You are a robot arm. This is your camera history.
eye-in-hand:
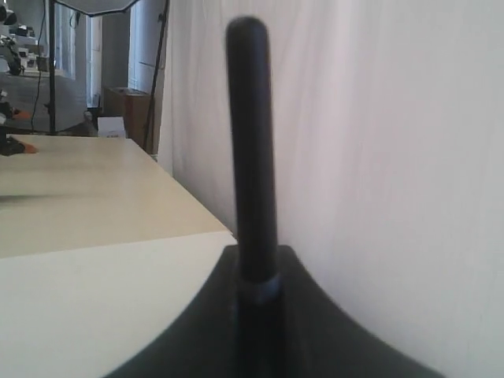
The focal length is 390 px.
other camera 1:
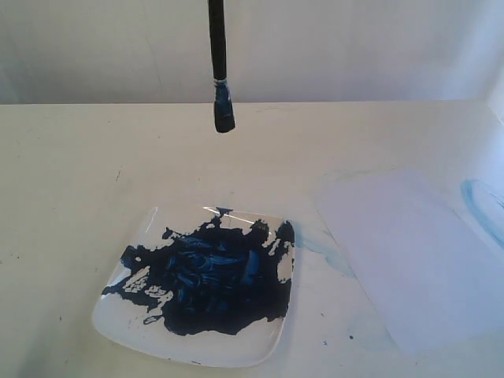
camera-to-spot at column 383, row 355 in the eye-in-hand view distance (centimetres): 6.6
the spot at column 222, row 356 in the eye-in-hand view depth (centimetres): 7.4
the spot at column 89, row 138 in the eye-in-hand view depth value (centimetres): 237.3
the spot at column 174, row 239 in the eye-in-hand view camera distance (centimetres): 116.4
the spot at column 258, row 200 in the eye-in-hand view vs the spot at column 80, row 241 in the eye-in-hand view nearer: spot at column 258, row 200 in the eye-in-hand view
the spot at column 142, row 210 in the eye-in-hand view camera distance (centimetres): 136.1
